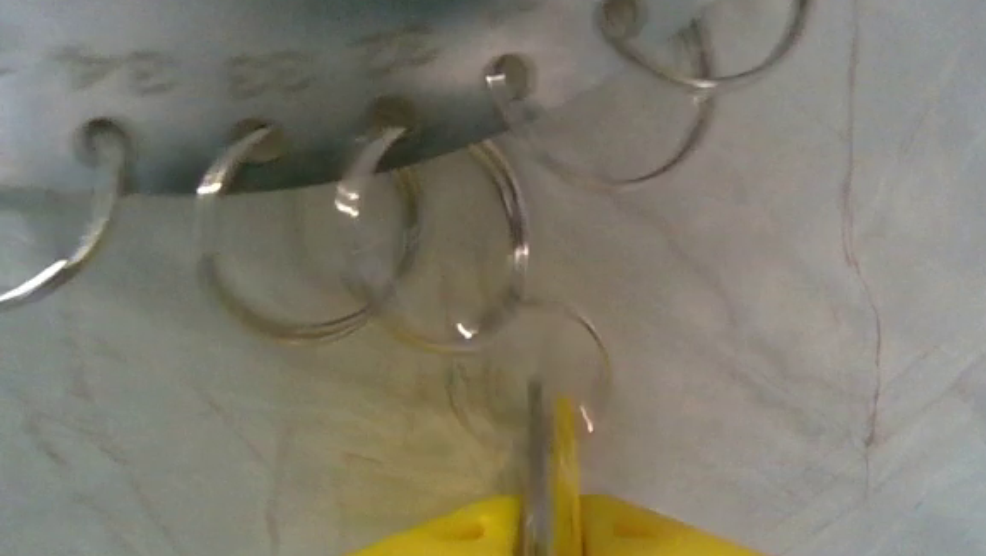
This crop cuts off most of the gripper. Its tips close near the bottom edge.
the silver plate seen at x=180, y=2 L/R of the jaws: Left.
